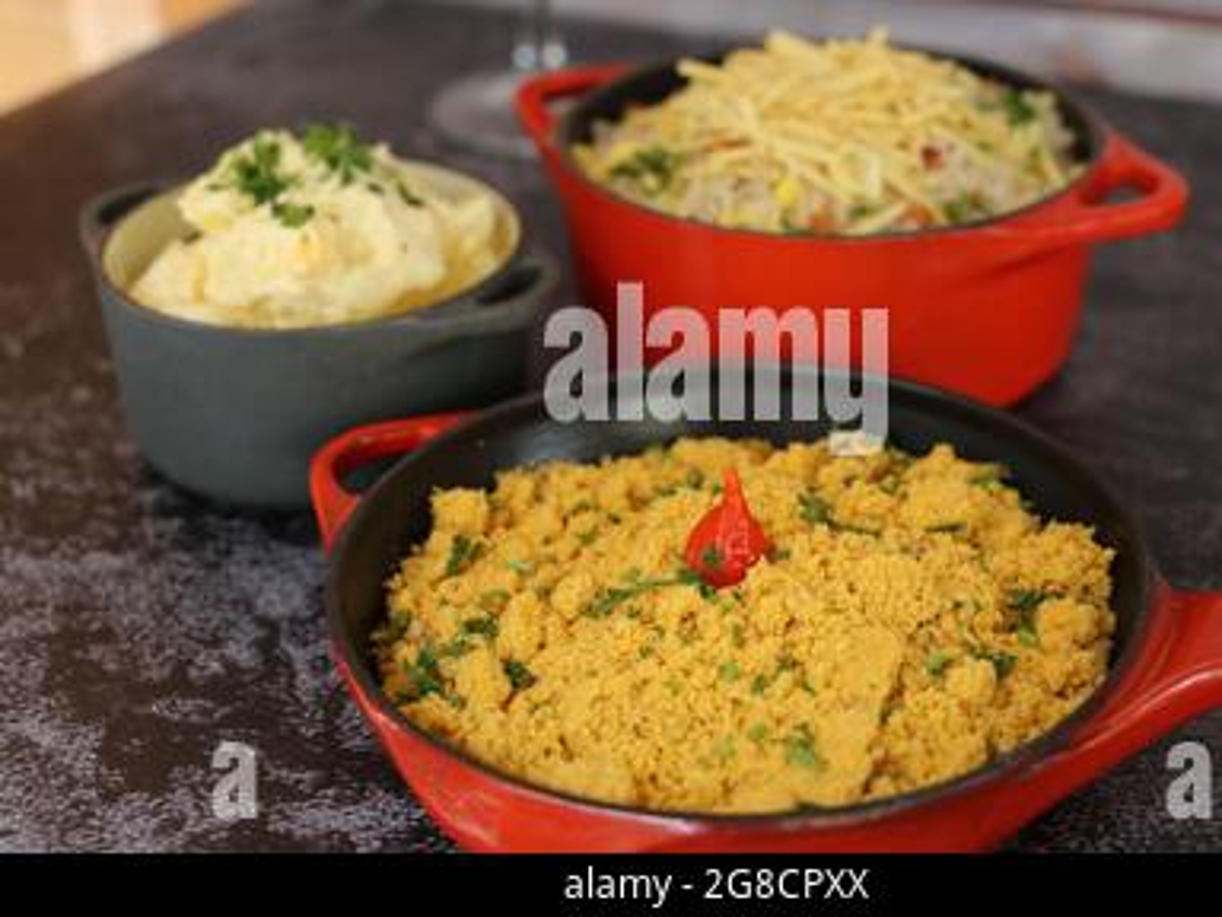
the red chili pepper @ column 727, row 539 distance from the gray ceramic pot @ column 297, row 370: 13.8cm.
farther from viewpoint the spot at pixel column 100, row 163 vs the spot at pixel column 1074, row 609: The spot at pixel column 100, row 163.
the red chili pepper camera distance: 63.7cm.
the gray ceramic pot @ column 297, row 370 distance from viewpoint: 70.9cm.
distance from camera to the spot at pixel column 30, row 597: 71.4cm.
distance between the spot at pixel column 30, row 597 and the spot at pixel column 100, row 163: 30.8cm.
